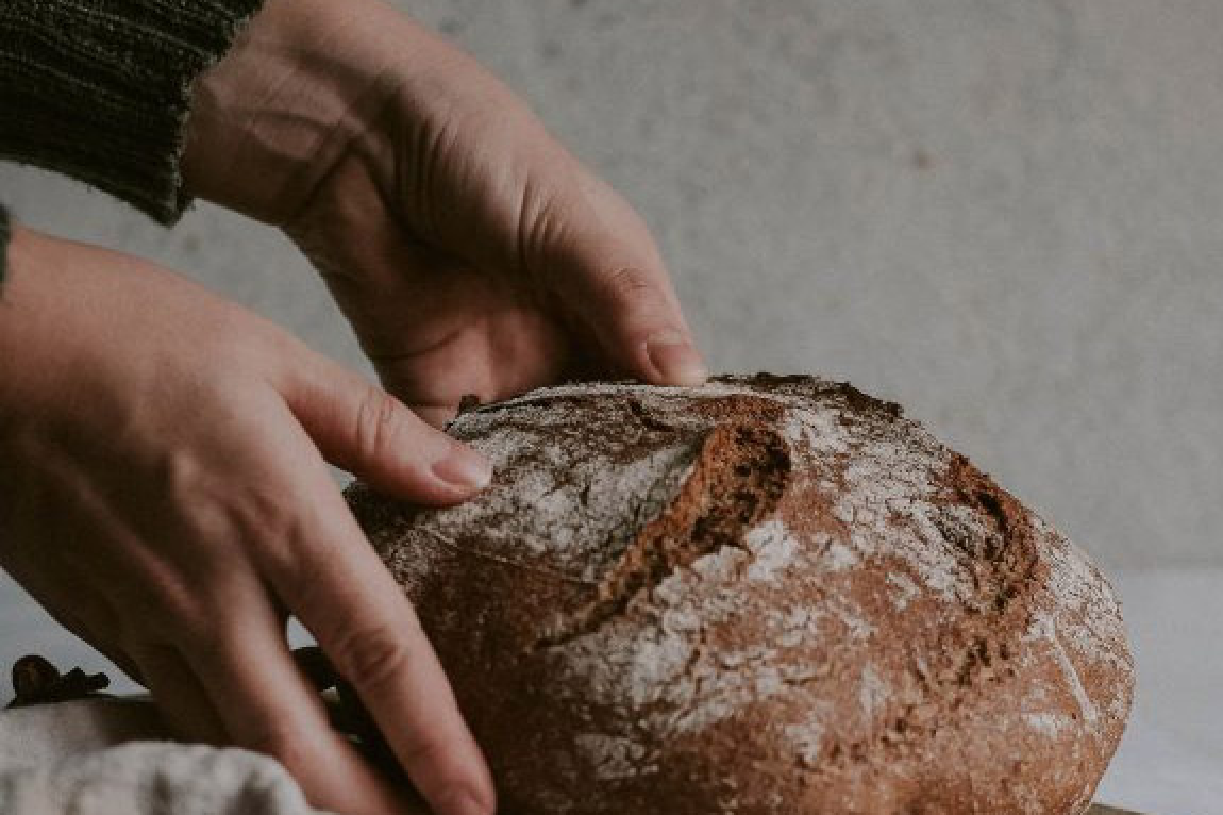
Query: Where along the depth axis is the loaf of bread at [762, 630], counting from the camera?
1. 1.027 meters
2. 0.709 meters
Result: 2
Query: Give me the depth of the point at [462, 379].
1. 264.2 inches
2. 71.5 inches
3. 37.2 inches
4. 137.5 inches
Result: 3
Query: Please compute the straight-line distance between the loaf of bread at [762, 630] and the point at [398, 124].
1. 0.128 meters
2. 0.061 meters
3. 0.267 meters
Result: 3
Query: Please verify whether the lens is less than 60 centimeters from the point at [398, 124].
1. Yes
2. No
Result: 2
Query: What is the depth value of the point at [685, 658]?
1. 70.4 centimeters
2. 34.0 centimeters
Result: 1
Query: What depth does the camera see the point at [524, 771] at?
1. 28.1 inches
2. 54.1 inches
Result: 1
